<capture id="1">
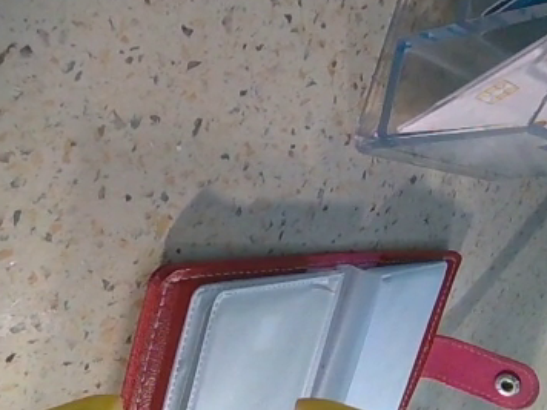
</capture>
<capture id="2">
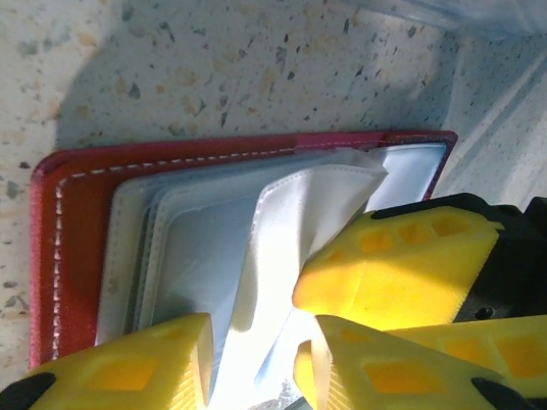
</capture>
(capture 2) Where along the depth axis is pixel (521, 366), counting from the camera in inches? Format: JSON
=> {"answer_in": 3.6}
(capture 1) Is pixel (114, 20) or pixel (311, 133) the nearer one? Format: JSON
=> {"answer": "pixel (114, 20)"}
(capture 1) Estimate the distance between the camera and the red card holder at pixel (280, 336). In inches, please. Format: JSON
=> {"answer_in": 6.8}
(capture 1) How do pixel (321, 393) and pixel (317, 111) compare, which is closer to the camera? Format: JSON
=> {"answer": "pixel (317, 111)"}
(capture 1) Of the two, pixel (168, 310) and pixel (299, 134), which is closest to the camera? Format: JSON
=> {"answer": "pixel (168, 310)"}
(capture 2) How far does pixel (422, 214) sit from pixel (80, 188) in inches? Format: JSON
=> {"answer_in": 4.3}
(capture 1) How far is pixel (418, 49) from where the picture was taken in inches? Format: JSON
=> {"answer_in": 7.0}
